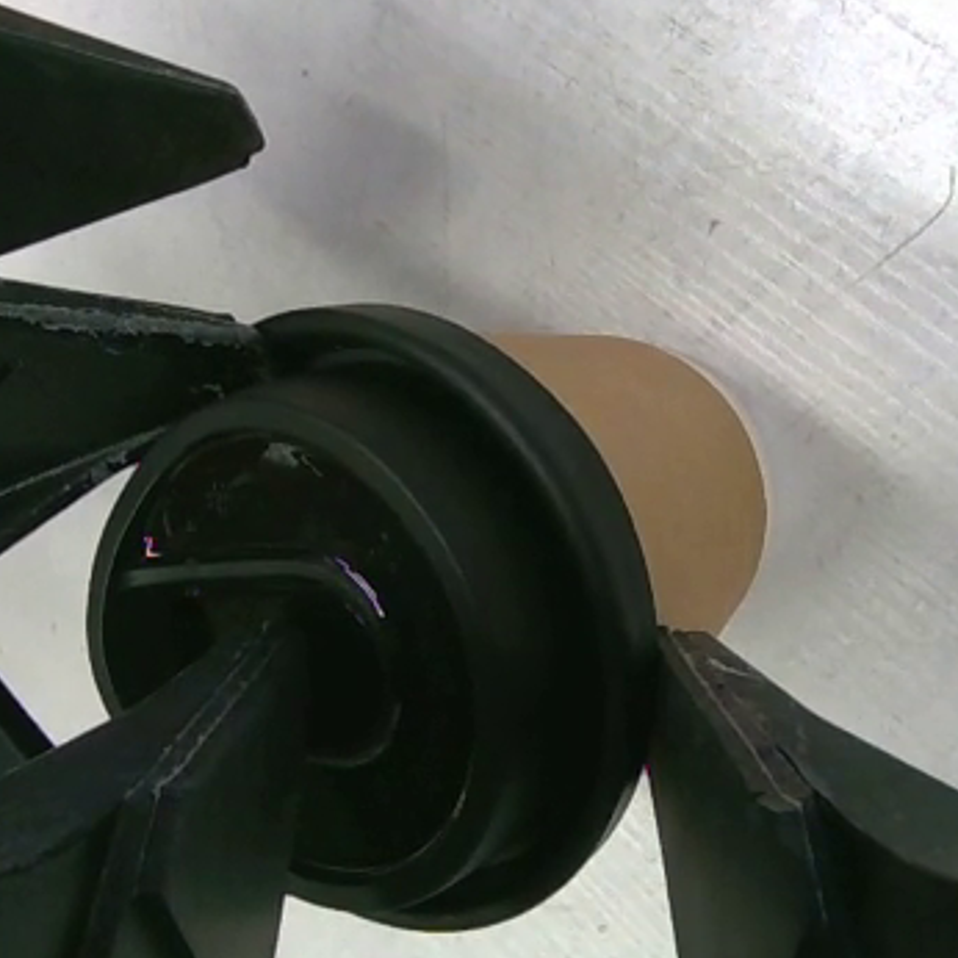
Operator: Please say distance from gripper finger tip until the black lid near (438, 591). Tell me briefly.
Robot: I estimate 2.7 centimeters.
